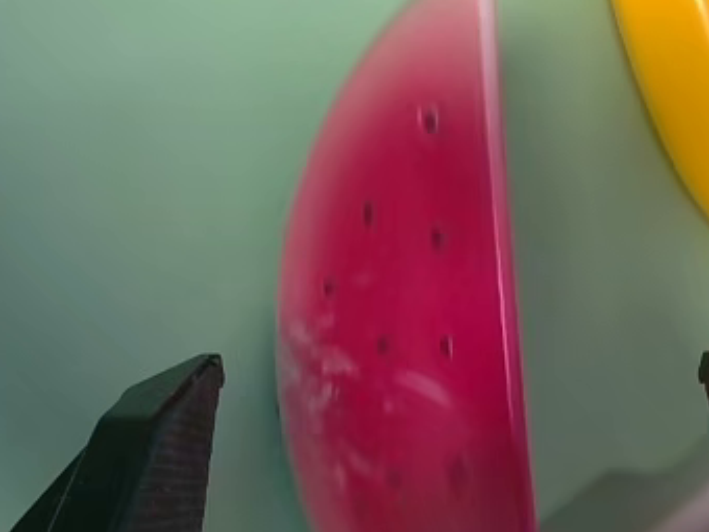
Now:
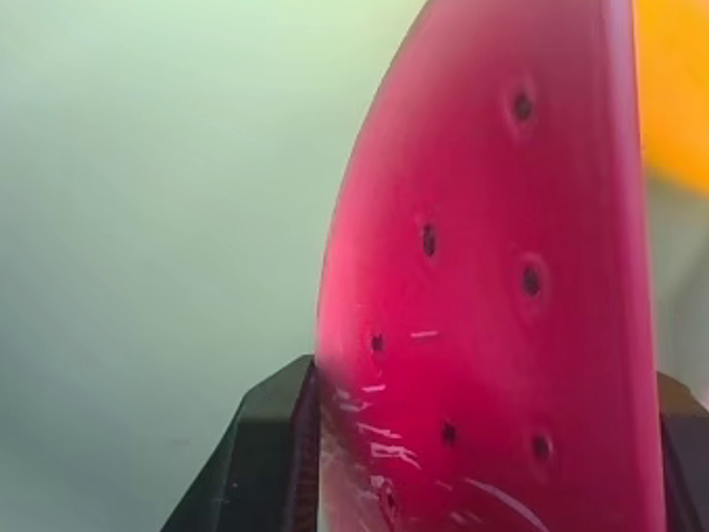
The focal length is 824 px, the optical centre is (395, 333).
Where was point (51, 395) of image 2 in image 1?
[166, 347]
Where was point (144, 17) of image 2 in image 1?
[314, 14]
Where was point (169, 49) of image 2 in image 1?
[331, 47]
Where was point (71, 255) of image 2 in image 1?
[209, 221]
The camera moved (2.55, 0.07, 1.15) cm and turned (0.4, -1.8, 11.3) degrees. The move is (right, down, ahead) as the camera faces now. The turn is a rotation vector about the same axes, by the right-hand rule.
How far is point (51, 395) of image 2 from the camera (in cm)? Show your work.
Same point in image 1: (166, 347)
Lens distortion: small
Without the rotation = (166, 347) rotated by (-0.4, 1.8, -11.3) degrees = (201, 394)
Shift in x = 201 − 51 = 150 px
Pixels from centre = 201 − 395 = -194 px
Depth = (focal length × move right − pixels from centre × move ahead) ÷ shift = (824 × 2.55 − (-194) × 1.15) ÷ 150 = (2101.2 − (-223.1)) ÷ 150 = 2324.3 ÷ 150 = 15.5 cm
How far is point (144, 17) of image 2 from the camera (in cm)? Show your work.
Same point in image 1: (314, 14)
Lens distortion: small
Without the rotation = (314, 14) rotated by (-0.4, 1.8, -11.3) degrees = (280, 41)
Shift in x = 280 − 144 = 136 px
Pixels from centre = 280 − 395 = -115 px
Depth = (focal length × move right − pixels from centre × move ahead) ÷ shift = (824 × 2.55 − (-115) × 1.15) ÷ 136 = (2101.2 − (-132.25)) ÷ 136 = 2233.45 ÷ 136 = 16.4 cm
